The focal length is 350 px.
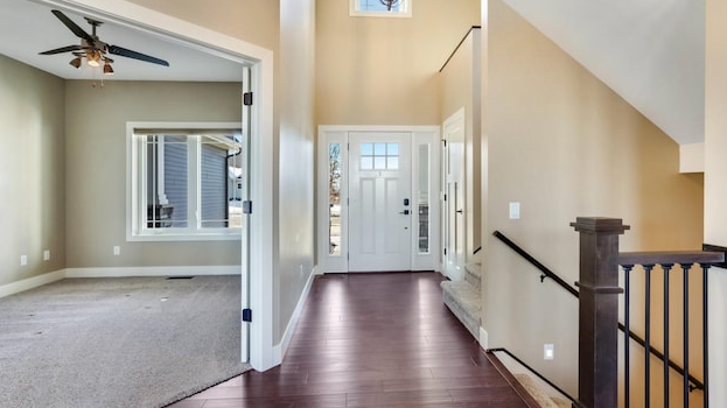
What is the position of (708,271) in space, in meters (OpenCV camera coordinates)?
(1.62, 0.31, 1.61)

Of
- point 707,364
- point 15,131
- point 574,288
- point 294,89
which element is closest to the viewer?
point 707,364

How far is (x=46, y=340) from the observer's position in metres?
2.82

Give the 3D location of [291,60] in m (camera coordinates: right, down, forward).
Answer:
(-0.62, -1.24, 2.99)

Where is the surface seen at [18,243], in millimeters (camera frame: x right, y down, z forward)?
(-4147, 470, 4194)

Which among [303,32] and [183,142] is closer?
[303,32]

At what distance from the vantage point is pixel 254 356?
2381 millimetres

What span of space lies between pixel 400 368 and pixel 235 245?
3487 mm

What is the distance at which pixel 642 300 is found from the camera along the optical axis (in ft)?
9.27

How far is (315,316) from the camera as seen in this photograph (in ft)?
11.3

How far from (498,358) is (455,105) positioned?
10.0ft

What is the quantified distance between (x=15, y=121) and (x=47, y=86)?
27.1 inches

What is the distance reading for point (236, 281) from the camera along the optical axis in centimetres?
470

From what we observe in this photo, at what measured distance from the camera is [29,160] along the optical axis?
430 cm

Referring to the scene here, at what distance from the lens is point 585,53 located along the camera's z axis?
2.57 m

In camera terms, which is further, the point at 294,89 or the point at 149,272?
the point at 149,272

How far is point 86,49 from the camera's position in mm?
3200

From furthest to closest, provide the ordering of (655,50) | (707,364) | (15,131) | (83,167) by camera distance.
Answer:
(83,167) → (15,131) → (655,50) → (707,364)

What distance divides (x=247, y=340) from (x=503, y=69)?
2.76m

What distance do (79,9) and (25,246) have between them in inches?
161

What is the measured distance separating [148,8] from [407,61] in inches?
158

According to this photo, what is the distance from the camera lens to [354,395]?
2086mm

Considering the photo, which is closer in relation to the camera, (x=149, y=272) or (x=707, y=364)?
(x=707, y=364)
